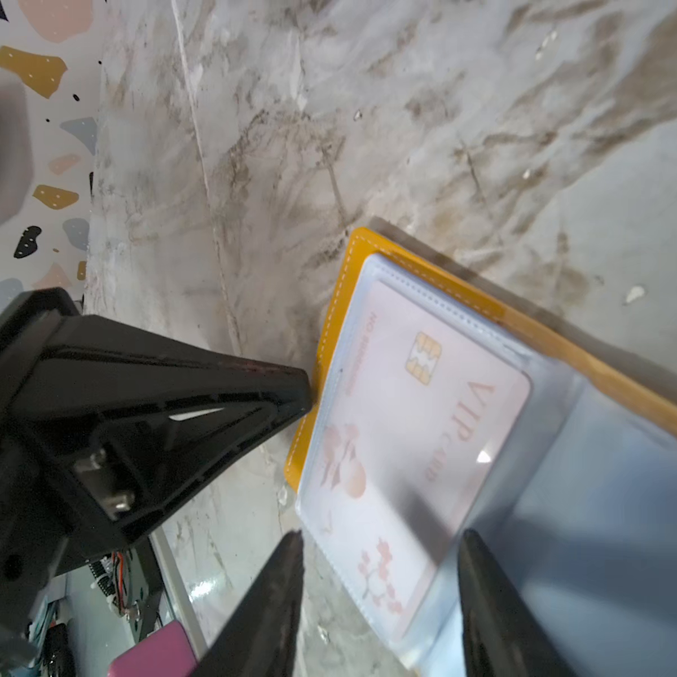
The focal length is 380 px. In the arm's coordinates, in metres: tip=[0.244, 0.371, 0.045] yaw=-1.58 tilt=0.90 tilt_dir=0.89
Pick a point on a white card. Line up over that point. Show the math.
White card: at (427, 400)
Going straight down, the gripper lands at: (408, 533)
Offset right in the image ≈ 0.009 m
Offset up in the image ≈ 0.034 m
Image right, in the arm's axes = (cos(yaw), sin(yaw)) = (cos(-1.58), sin(-1.58)) = (-0.009, -1.000)
Image up, in the arm's axes = (-sin(yaw), cos(yaw)) = (1.000, -0.009)
Move = offset right × image right + offset up × image up = 0.009 × (-0.009, -1.000) + 0.034 × (1.000, -0.009) = (0.034, -0.009) m
Target = tip + move = (0.244, 0.371) + (0.034, -0.009) = (0.278, 0.362) m
Length of the move = √(0.034² + (-0.009)²) = 0.035 m
Lined up to begin with (within 0.02 m)? 0.035 ≥ 0.02, so no
